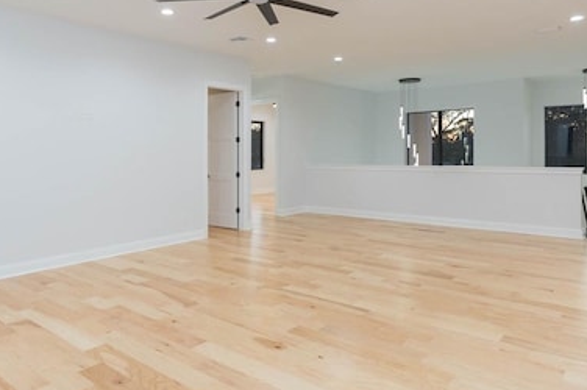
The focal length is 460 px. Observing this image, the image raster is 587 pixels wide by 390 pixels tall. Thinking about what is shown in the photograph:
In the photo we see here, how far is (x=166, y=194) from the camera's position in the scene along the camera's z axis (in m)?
6.19

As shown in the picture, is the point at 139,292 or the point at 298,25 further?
the point at 298,25

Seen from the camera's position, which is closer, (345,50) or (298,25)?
(298,25)

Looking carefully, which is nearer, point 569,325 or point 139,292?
point 569,325

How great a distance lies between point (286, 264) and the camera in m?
5.27

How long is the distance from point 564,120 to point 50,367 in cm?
1072

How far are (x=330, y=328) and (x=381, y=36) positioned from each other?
162 inches

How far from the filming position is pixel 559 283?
461cm

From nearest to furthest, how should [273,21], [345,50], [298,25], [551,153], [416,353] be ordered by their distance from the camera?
[416,353], [273,21], [298,25], [345,50], [551,153]

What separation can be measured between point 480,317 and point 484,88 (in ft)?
26.0

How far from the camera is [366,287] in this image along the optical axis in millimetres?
4404

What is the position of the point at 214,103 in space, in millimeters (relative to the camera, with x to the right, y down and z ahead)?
(-1344, -1555, 7617)

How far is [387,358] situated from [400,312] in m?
0.84

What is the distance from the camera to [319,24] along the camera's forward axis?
209 inches

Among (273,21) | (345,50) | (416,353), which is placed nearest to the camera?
(416,353)

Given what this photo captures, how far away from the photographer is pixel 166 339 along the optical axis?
316 centimetres

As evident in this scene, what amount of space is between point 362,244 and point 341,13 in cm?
308

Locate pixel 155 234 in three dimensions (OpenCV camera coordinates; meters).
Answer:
(-1.85, 0.52, 6.07)

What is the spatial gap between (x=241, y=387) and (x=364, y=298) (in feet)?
5.82

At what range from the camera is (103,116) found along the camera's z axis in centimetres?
539

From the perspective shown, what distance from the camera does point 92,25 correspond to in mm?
5140

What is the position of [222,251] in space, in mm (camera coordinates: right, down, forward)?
(-916, 710, 5877)

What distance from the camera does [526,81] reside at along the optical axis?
32.4 ft
